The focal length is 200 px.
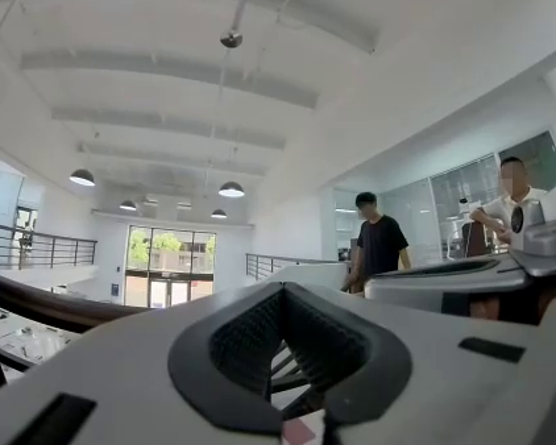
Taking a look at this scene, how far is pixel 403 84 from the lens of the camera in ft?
4.858

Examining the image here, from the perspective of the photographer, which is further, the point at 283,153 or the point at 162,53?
the point at 283,153

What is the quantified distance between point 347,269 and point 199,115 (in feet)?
11.764

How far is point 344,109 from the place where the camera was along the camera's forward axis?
7.945 feet

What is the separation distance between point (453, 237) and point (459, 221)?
28.6cm

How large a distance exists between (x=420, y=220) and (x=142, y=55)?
17.773 ft

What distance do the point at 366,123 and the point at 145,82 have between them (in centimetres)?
335.3

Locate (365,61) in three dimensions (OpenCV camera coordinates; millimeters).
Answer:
(1156, -2055, 1922)

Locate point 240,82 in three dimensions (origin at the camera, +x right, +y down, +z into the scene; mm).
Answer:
(-598, -2152, 2569)

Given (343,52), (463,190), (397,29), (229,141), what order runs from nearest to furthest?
1. (397,29)
2. (343,52)
3. (463,190)
4. (229,141)

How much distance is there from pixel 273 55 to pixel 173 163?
3528 millimetres

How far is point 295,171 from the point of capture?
3.862 meters

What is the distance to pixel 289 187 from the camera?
4.109m

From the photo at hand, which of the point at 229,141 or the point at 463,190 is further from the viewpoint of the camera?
the point at 229,141

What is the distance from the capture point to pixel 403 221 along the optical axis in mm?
3618

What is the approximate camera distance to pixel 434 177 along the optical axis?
118.25 inches

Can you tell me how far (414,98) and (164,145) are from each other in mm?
4685

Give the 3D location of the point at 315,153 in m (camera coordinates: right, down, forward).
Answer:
(0.640, -1.163, 3.178)

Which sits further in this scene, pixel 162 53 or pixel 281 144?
pixel 281 144

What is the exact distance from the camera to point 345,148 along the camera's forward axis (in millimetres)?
2434

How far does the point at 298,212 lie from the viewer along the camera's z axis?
3977mm

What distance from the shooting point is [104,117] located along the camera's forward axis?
2809mm

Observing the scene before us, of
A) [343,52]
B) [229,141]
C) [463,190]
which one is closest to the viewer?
[343,52]
